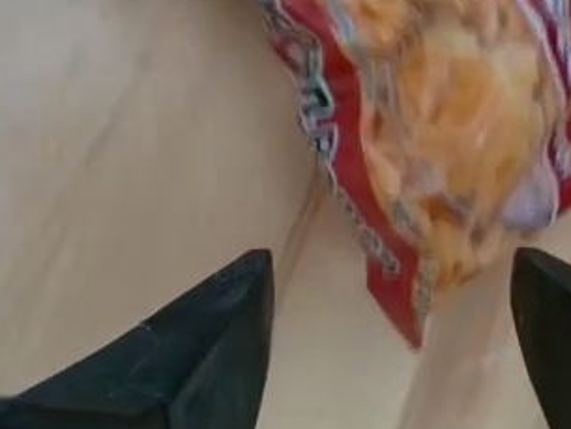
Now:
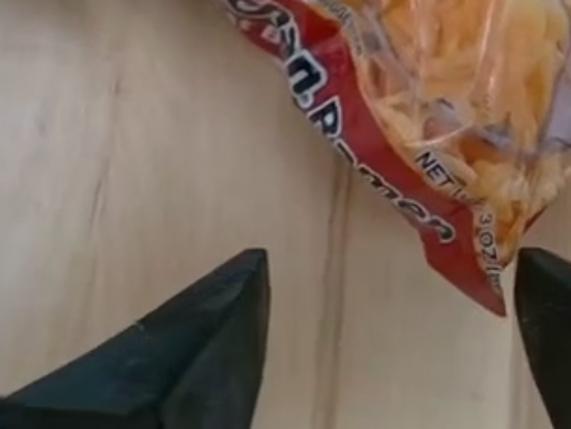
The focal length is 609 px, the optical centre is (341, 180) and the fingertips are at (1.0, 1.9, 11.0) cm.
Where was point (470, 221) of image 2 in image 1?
[415, 264]
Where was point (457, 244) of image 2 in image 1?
[398, 279]
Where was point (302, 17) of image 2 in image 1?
[329, 52]
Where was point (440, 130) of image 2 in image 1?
[416, 184]
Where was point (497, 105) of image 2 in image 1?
[467, 180]
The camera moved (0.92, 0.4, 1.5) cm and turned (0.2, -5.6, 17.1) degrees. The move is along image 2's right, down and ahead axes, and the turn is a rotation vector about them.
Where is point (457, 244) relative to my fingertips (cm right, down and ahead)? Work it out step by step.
Same point in image 1: (398, 279)
Lens distortion: small
Without the rotation = (398, 279) rotated by (-0.2, 5.6, -17.1) degrees = (486, 252)
Disparity in x = 486 - 457 = 29 px
Pixels from centre = 486 - 341 = 145 px
Depth = (focal length * move right - pixels from centre * move ahead) / disparity = (609 * 0.92 - 145 * 1.5) / 29 = (560.28 - 217.5) / 29 = 342.78 / 29 = 11.8 cm
Right of the camera = (x - centre x) * depth / focal length = (457 - 341) * 11.8 / 609 = 2.2 cm
Down from the camera = (y - centre y) * depth / focal length = (244 - 180) * 11.8 / 609 = 1.2 cm
From the fingertips = (right, down, depth) - fingertips = (2.2, 1.2, 11.8) - (1.0, 1.9, 11.0) = (1.2, -0.7, 0.8) cm
Would the fingertips close on that exact spot? maybe
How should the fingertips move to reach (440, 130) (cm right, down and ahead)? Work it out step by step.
Same point in image 1: (416, 184)
Lens distortion: small
Without the rotation = (416, 184) rotated by (-0.2, 5.6, -17.1) degrees = (475, 155)
Disparity in x = 475 - 440 = 35 px
Pixels from centre = 475 - 341 = 134 px
Depth = (focal length * move right - pixels from centre * move ahead) / disparity = (609 * 0.92 - 134 * 1.5) / 35 = (560.28 - 201) / 35 = 359.28 / 35 = 10.3 cm
Right of the camera = (x - centre x) * depth / focal length = (440 - 341) * 10.3 / 609 = 1.7 cm
Down from the camera = (y - centre y) * depth / focal length = (130 - 180) * 10.3 / 609 = -0.8 cm
From the fingertips = (right, down, depth) - fingertips = (1.7, -0.8, 10.3) - (1.0, 1.9, 11.0) = (0.7, -2.7, -0.7) cm
Would the fingertips close on that exact spot? no
